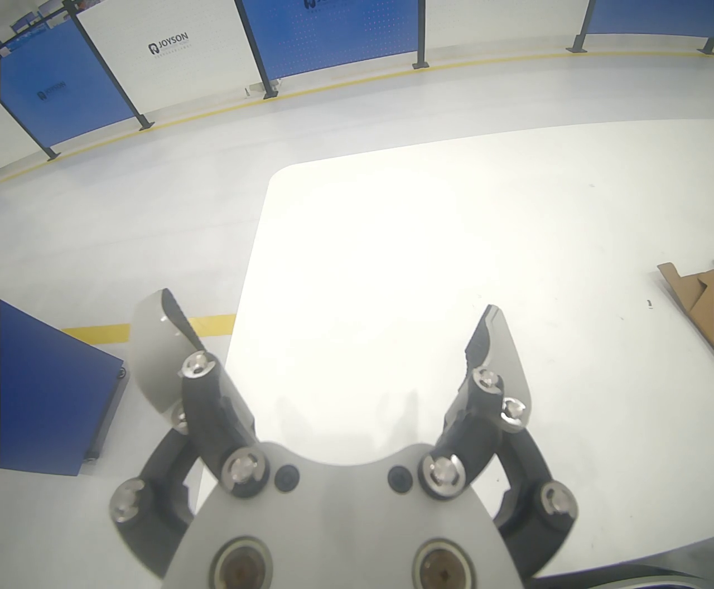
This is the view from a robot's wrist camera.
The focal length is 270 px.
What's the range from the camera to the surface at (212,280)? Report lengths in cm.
138.1
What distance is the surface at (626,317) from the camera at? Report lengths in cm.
26.6
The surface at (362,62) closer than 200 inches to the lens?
Yes
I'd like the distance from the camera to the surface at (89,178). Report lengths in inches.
92.8
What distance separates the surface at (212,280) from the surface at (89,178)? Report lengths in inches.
87.9
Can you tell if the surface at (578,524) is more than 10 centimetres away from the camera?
Yes
